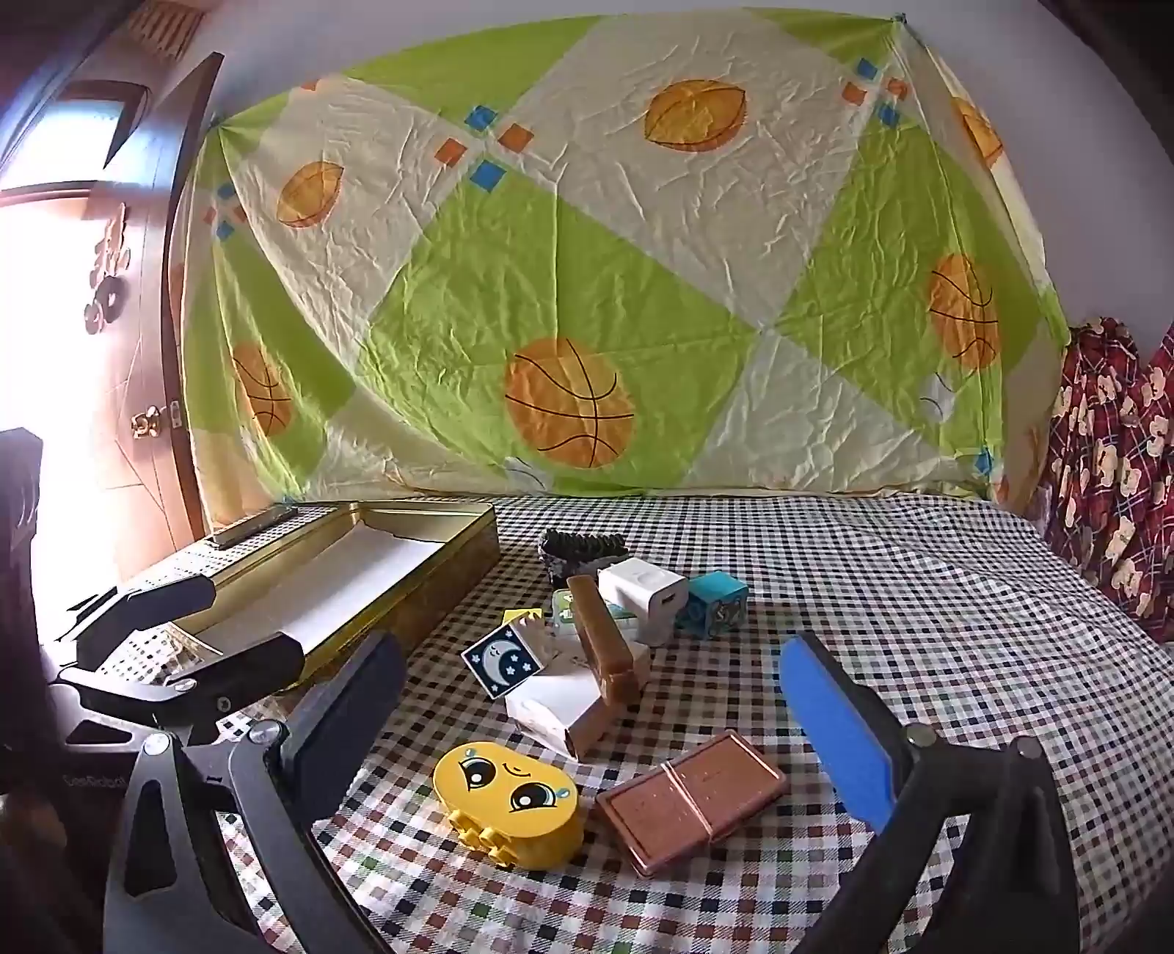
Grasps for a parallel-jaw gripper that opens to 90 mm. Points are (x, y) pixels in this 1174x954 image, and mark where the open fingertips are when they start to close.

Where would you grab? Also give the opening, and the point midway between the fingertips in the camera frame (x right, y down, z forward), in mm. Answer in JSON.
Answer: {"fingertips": [[652, 763], [740, 857]], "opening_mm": 66, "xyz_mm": [43, 130, 157]}

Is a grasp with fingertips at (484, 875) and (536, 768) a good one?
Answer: Yes

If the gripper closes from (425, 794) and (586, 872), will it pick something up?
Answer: No

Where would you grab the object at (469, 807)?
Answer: [[464, 896], [558, 754]]

